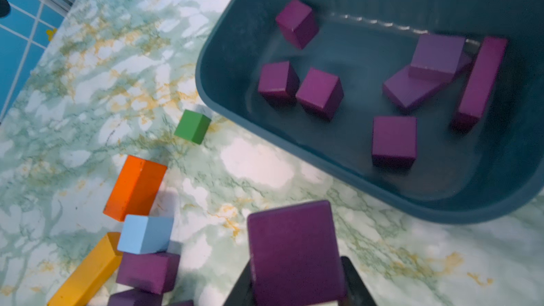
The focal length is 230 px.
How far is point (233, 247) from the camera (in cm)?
20.7
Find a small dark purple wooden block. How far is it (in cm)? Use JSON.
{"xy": [319, 95], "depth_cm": 19.4}
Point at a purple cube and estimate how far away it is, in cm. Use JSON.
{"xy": [296, 269], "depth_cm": 7.4}
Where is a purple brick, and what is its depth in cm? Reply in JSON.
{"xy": [395, 130], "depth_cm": 16.5}
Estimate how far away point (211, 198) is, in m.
0.230
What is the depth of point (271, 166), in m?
0.221
